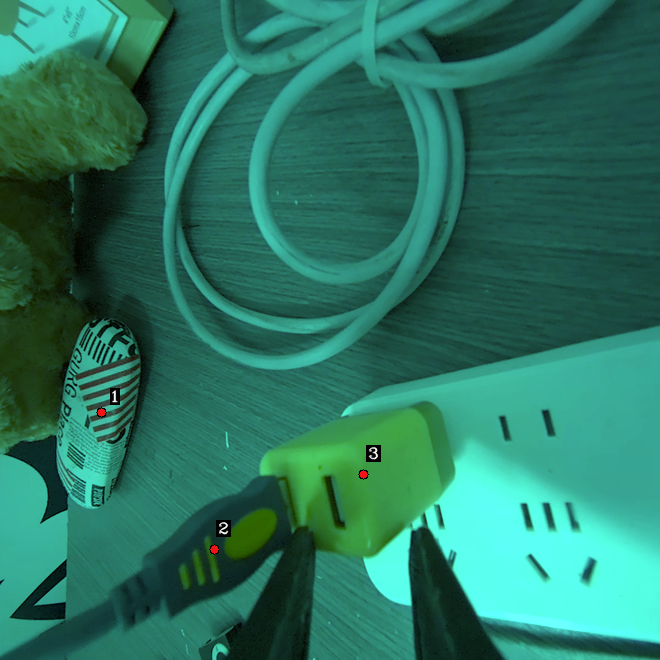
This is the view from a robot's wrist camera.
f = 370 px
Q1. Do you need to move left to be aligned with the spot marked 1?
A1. Yes.

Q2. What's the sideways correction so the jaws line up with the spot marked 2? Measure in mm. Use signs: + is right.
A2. -35

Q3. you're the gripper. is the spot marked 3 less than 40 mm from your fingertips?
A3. Yes.

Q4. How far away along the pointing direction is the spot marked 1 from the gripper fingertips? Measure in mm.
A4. 153

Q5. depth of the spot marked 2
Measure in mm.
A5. 81

